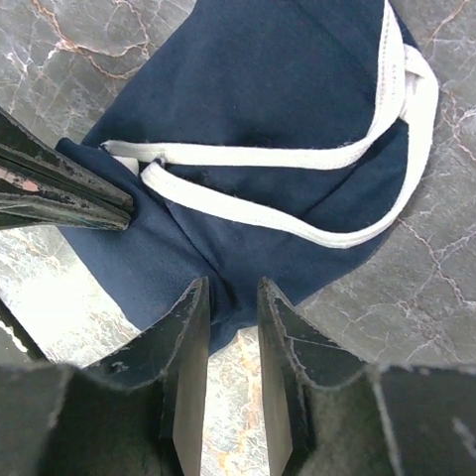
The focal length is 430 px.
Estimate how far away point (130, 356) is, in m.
0.081
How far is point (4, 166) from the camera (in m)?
0.116
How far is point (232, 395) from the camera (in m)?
0.177
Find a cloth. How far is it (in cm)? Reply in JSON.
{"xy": [283, 78], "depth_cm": 14.2}
